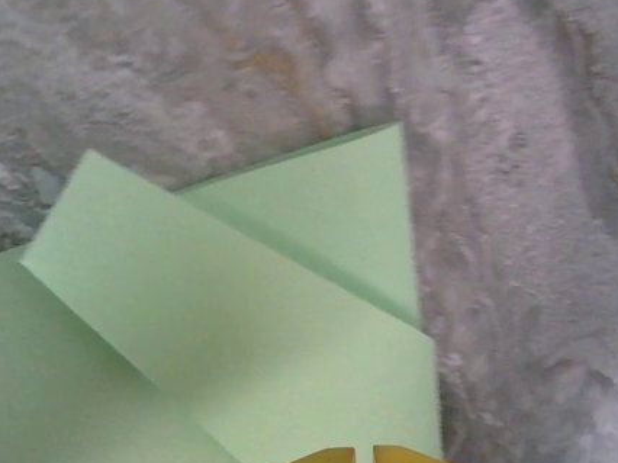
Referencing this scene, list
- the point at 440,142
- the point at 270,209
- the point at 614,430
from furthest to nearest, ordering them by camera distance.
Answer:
the point at 614,430
the point at 440,142
the point at 270,209

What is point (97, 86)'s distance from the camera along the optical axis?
9.0cm

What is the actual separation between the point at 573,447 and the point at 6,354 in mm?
222

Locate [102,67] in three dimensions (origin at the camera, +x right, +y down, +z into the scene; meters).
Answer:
(-0.031, -0.025, 0.090)

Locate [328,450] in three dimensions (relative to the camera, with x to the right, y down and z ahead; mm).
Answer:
(3, 33, 85)

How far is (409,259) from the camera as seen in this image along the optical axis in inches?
5.49

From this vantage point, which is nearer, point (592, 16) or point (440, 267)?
point (440, 267)

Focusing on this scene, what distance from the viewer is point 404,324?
0.14 metres

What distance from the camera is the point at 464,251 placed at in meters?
0.15

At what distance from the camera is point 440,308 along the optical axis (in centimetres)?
15.3

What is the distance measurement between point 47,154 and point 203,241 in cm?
2.7

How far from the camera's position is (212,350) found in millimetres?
102

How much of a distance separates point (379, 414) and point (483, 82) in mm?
89

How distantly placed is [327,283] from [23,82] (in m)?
0.07

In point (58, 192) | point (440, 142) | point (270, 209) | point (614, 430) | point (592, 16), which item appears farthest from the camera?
point (614, 430)

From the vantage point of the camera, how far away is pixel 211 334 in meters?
0.10

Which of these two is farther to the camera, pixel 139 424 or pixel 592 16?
pixel 592 16

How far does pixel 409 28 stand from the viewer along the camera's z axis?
128mm

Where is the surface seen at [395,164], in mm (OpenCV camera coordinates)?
(20, -15, 131)

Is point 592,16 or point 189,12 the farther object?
point 592,16

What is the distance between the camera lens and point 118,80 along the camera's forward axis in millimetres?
92

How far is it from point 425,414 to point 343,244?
0.190ft
